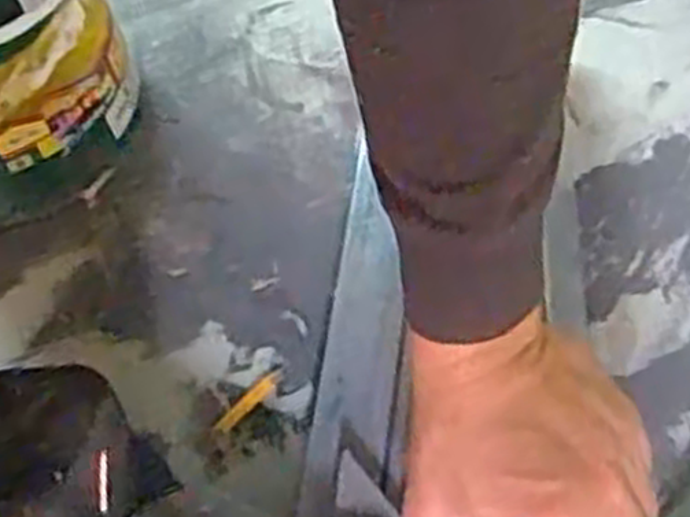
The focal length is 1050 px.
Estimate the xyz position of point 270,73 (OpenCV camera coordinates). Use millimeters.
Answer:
(-50, -127, 717)

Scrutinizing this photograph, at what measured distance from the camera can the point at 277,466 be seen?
0.581m

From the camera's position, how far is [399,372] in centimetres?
57.5

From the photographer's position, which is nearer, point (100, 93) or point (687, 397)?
point (687, 397)

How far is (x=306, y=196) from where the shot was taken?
661 millimetres

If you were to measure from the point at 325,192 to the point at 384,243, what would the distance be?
0.068m

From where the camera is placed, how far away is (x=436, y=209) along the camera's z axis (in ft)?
1.324

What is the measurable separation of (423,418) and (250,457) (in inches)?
6.27

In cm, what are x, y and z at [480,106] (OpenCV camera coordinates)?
(5.0, -5.6, 37.7)

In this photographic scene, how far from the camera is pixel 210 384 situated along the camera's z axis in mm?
612

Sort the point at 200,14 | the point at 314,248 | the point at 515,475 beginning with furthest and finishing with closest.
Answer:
the point at 200,14
the point at 314,248
the point at 515,475

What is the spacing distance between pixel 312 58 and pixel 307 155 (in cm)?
7.9

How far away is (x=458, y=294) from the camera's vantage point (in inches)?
16.49

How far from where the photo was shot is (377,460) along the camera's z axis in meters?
0.547

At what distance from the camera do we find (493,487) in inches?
17.07

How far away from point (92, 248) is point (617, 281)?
12.61 inches

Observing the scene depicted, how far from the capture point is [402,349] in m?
0.580

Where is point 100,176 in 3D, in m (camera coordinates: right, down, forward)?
(-0.155, -0.053, 0.689)

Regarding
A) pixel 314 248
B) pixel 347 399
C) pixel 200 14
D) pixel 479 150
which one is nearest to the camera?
pixel 479 150

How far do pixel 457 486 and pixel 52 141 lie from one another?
0.336 m

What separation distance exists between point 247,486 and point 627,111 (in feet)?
1.089

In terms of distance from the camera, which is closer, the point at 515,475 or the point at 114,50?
the point at 515,475
